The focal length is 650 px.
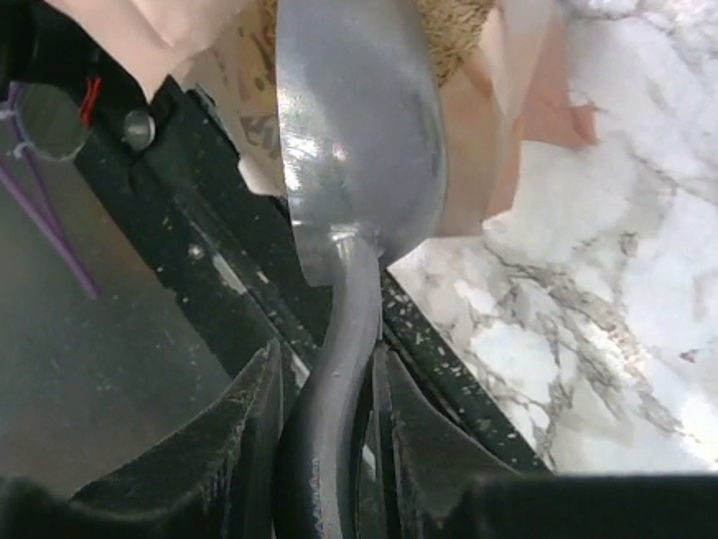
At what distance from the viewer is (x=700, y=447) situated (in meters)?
0.355

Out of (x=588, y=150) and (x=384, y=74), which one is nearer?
(x=384, y=74)

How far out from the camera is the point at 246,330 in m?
0.482

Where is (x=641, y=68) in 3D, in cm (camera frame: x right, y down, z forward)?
(14.6, -10.4, 33.4)

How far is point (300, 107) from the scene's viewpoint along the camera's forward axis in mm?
147

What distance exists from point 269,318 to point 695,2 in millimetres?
325

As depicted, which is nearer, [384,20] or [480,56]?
[384,20]

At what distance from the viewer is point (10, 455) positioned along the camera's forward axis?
0.651 m

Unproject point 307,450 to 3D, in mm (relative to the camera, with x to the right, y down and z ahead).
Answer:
(-10, 33, 118)

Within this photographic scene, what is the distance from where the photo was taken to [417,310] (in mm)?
420

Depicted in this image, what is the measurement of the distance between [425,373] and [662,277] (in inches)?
6.20

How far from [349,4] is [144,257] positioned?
15.87 inches

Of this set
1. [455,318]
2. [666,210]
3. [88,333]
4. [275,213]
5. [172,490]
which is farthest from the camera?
[88,333]

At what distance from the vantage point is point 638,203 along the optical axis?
1.138 feet

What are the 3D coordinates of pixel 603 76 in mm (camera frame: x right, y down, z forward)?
(130, -102, 343)

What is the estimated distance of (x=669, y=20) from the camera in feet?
1.066

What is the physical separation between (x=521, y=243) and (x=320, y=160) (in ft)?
0.834

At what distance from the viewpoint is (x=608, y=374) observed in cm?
37.1

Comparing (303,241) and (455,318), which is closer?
(303,241)

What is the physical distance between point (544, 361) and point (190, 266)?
269mm

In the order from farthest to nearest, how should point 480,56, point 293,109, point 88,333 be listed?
point 88,333 → point 480,56 → point 293,109

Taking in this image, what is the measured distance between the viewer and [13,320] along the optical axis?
60.8 centimetres

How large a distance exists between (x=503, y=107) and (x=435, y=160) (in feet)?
0.150
